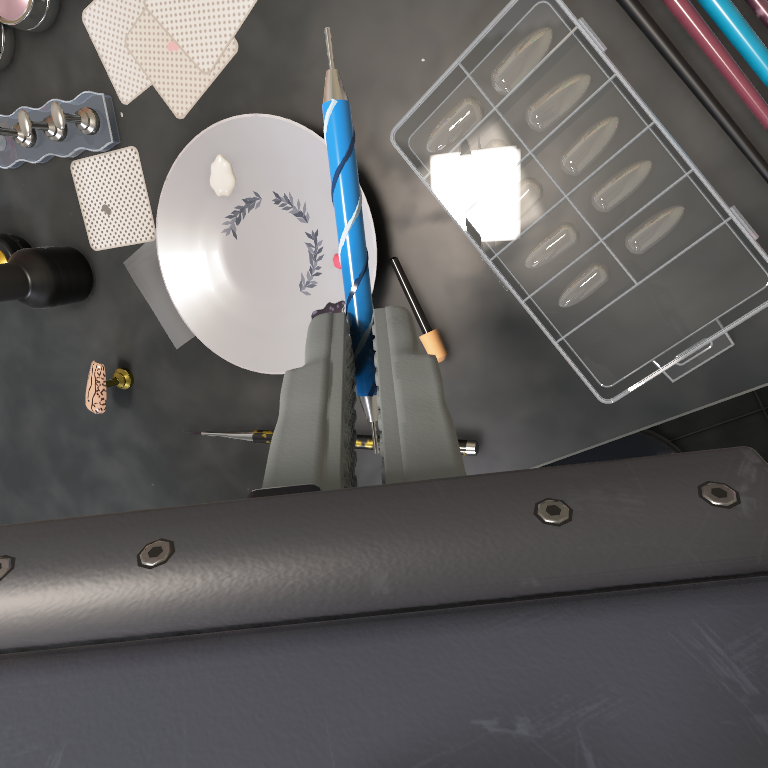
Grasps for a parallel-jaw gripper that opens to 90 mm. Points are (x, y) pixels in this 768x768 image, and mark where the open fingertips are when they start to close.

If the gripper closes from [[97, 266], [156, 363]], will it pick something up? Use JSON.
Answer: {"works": false, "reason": "misses"}

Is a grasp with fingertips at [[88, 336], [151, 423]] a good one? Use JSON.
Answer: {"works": true}

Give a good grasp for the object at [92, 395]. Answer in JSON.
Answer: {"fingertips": [[117, 436], [120, 320]]}

